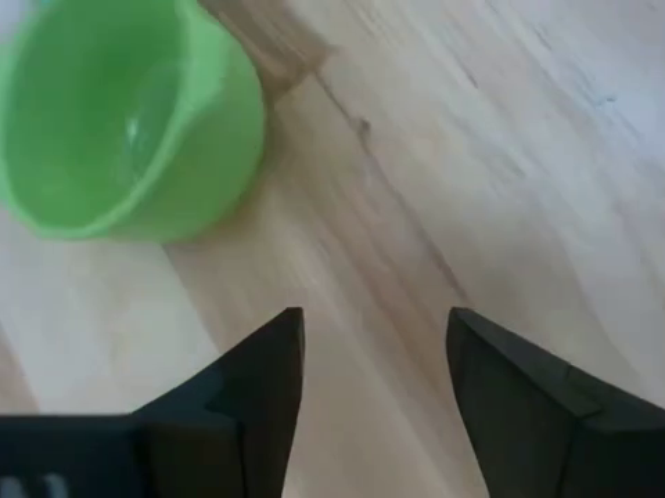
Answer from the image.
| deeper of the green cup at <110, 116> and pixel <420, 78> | the green cup at <110, 116> |
